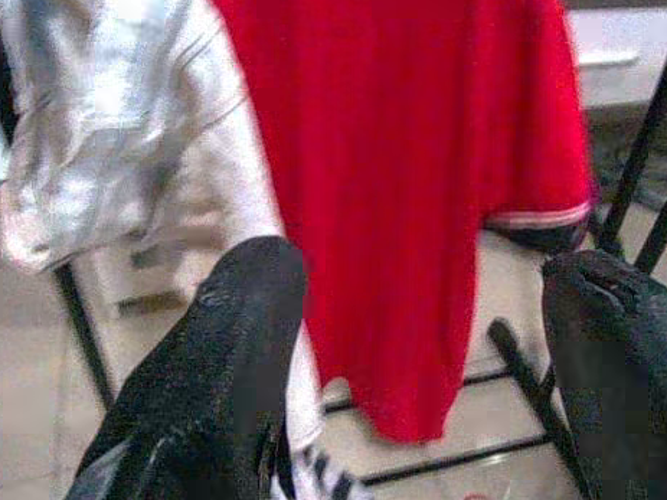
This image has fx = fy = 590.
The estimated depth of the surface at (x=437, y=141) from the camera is 50.6 cm.
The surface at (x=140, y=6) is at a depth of 33.9 cm.
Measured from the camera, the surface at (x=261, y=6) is 50.9 cm away.
